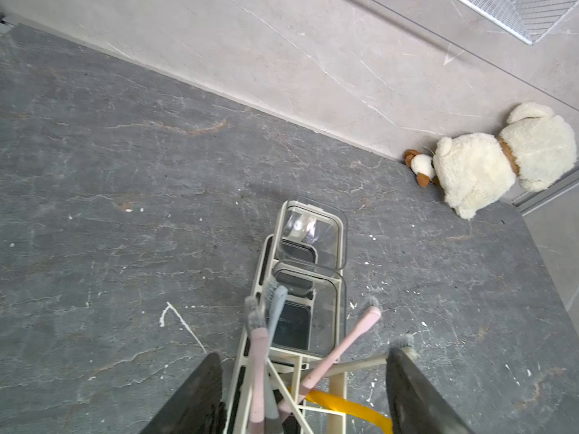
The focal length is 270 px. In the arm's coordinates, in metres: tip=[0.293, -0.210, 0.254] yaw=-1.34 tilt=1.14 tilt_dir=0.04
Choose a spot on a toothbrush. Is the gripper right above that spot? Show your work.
Toothbrush: pixel (373, 314)
Going straight down, the gripper lands at: (217, 408)
Gap right in the picture ≈ 0.080 m
Gap up in the picture ≈ 0.048 m
Picture right, in the arm's axes = (cos(yaw), sin(yaw)) = (cos(-1.34), sin(-1.34)) = (0.229, -0.973)
Picture up, in the arm's axes = (-sin(yaw), cos(yaw)) = (0.973, 0.229)
Move = gap right · picture right + gap up · picture up = 0.080 · (0.229, -0.973) + 0.048 · (0.973, 0.229) = (0.065, -0.067) m
New position = tip + move = (0.293, -0.210) + (0.065, -0.067) = (0.358, -0.277) m
Length of the move = √(0.065² + (-0.067)²) = 0.093 m
Lined up (within 0.02 m)? 0.093 ≥ 0.02, so no
